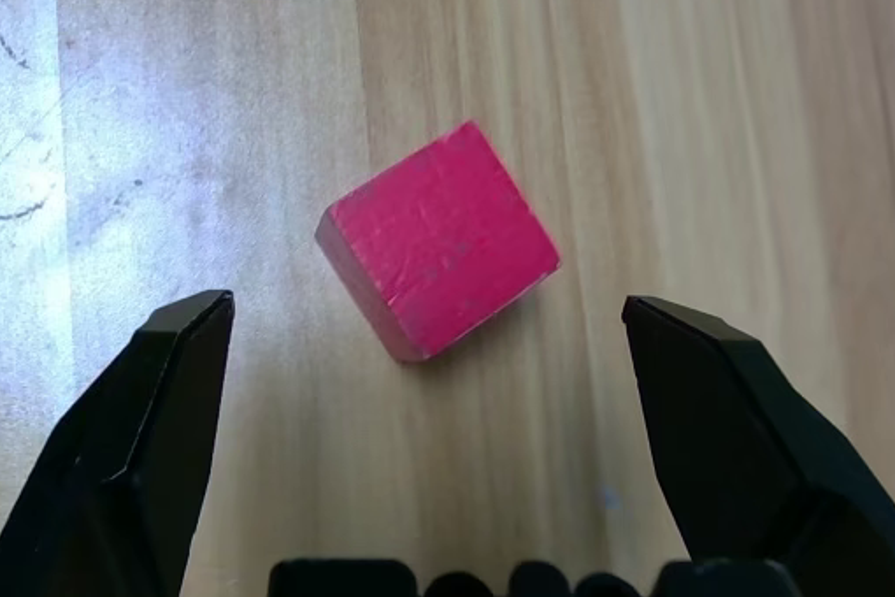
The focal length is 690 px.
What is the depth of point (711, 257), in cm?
19.7
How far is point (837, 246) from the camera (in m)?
0.201
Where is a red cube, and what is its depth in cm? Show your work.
Position in the image: (437, 241)
Opposite edges: (388, 169), (486, 321)
Size in the image = √((486 - 388)² + (321 - 169)²) = 181 px
Real size ≈ 4.0 cm
Depth = focal length × real size / size in the image = 690 × 4.0 / 181 = 15.2 cm
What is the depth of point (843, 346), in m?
0.197
